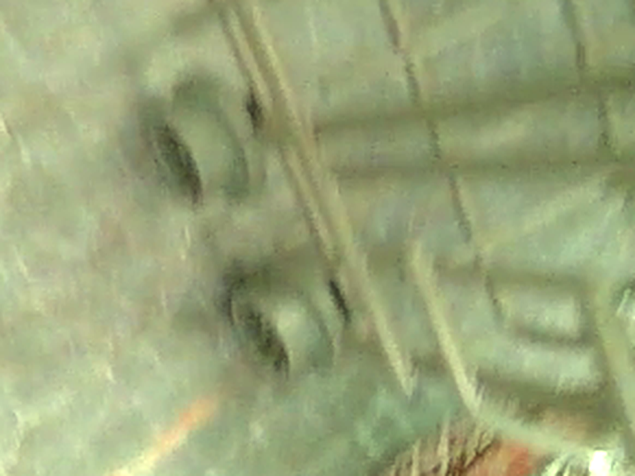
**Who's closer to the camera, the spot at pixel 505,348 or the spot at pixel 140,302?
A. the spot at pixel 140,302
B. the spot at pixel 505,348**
A. the spot at pixel 140,302

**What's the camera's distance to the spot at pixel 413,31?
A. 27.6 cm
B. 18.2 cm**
A. 27.6 cm

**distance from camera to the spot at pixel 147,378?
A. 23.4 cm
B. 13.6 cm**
A. 23.4 cm

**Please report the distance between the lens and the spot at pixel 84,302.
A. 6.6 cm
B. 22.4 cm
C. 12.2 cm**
B. 22.4 cm

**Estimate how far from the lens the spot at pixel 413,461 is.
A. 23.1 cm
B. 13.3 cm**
A. 23.1 cm

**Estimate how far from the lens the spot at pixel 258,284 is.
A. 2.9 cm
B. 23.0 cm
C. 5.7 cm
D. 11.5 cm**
B. 23.0 cm

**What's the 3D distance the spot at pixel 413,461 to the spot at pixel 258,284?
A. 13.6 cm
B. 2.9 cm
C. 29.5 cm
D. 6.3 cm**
D. 6.3 cm

